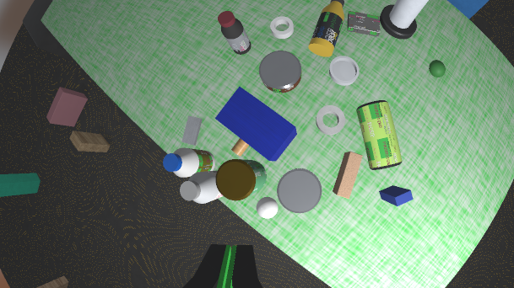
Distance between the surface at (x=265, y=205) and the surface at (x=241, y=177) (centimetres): 10.2 centimeters
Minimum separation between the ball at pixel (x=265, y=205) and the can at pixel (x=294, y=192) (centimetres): 0.8 centimeters
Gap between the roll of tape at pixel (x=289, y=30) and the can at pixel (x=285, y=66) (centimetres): 4.6 centimeters
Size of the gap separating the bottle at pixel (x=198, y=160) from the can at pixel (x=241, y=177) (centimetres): 4.8 centimeters
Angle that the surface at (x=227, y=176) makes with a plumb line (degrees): 90°
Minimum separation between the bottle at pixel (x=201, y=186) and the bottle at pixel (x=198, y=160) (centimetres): 0.6 centimeters
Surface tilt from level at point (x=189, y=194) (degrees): 1°
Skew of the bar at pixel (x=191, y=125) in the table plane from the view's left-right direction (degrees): 75°
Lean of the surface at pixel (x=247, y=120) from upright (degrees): 90°
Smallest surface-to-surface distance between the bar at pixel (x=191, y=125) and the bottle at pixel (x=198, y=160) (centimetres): 1.6 centimeters
